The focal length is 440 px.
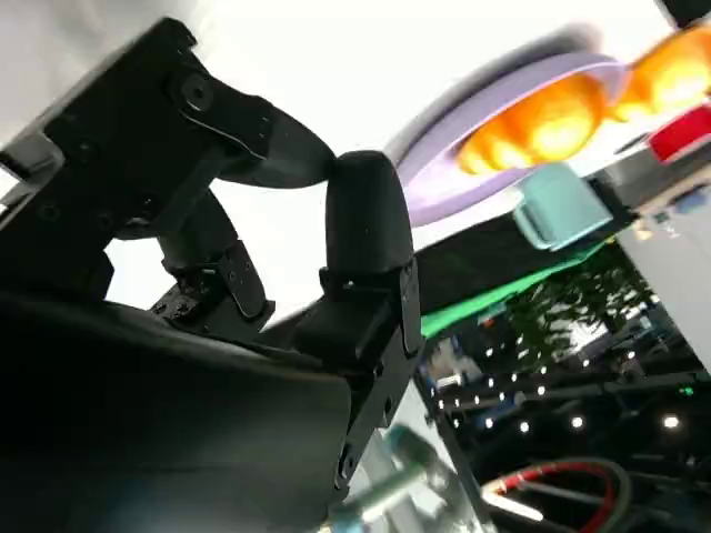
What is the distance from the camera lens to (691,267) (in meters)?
2.227

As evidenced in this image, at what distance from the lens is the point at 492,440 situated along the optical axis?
14.508 feet

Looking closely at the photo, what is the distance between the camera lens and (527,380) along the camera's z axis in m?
4.381

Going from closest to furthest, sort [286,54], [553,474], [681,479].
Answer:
[286,54] < [681,479] < [553,474]

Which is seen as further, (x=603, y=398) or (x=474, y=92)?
(x=603, y=398)

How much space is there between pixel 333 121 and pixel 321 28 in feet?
0.206

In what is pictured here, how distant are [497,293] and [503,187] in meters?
0.665

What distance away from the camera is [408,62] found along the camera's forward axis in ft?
0.691

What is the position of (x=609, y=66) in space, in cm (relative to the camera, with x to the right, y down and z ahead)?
(15.8, -12.8, 26.9)

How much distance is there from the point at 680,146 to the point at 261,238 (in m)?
0.691

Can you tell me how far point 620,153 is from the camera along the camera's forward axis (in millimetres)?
701

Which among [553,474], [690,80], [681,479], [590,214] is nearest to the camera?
[690,80]

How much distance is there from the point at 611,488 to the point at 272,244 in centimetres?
413.8

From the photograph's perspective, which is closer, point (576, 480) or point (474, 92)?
point (474, 92)

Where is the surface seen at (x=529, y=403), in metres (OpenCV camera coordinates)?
(1.743, 1.344, 4.366)

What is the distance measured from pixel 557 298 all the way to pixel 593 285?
1.112ft

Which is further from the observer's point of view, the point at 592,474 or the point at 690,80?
the point at 592,474

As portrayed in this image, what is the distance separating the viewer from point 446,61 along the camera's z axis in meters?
0.224

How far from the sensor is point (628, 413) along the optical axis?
150.09 inches

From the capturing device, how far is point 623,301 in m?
3.903

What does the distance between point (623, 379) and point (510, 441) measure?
4.021 feet

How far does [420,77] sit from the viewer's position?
227 millimetres

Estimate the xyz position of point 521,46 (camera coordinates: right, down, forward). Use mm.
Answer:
(93, -127, 243)
